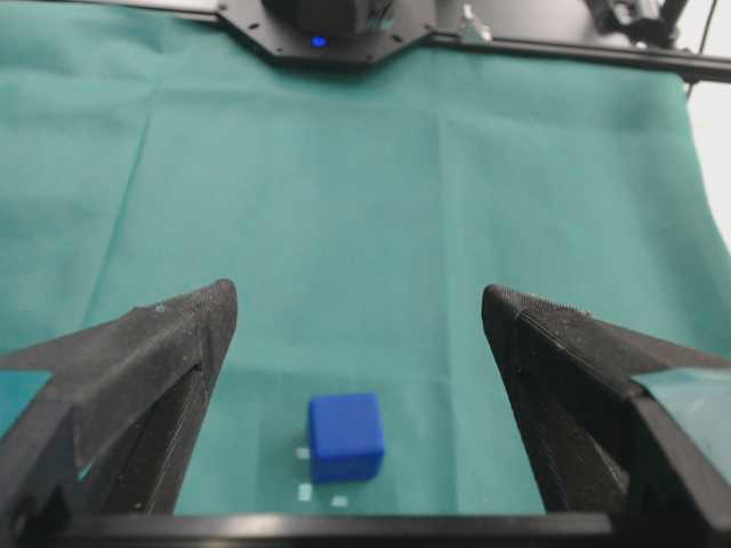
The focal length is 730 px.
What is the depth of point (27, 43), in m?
0.62
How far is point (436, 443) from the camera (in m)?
0.44
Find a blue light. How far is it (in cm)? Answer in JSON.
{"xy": [318, 42], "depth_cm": 63.0}
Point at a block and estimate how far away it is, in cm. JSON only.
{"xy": [345, 436], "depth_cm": 39.4}
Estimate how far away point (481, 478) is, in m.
0.43
